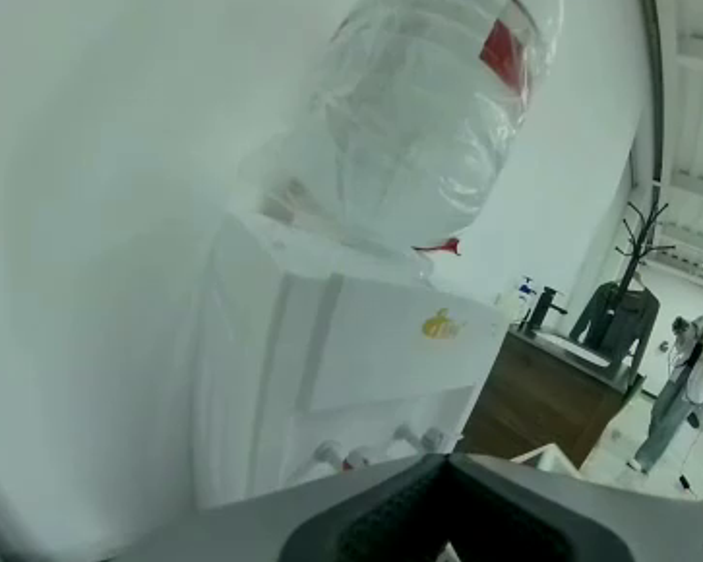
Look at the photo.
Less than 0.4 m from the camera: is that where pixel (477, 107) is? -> yes
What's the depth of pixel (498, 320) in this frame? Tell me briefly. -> By my estimate, pixel (498, 320) is 0.298 m from the camera.
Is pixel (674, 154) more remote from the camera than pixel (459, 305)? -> yes
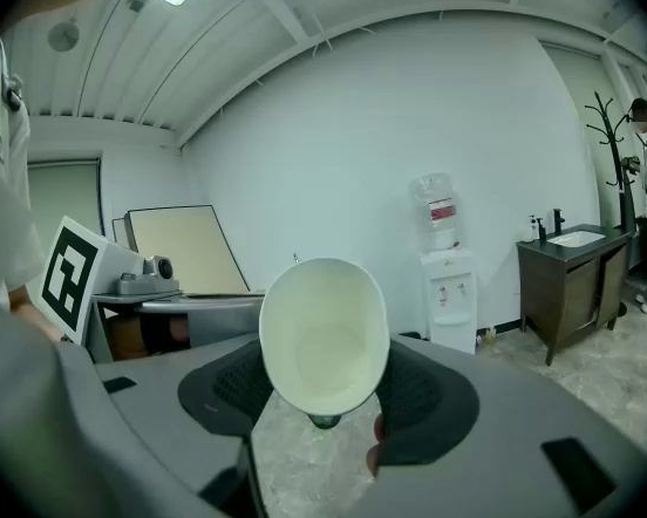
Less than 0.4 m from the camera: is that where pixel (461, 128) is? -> no
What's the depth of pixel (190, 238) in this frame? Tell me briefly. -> By my estimate, pixel (190, 238) is 1.532 m from the camera.
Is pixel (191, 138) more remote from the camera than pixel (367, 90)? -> yes
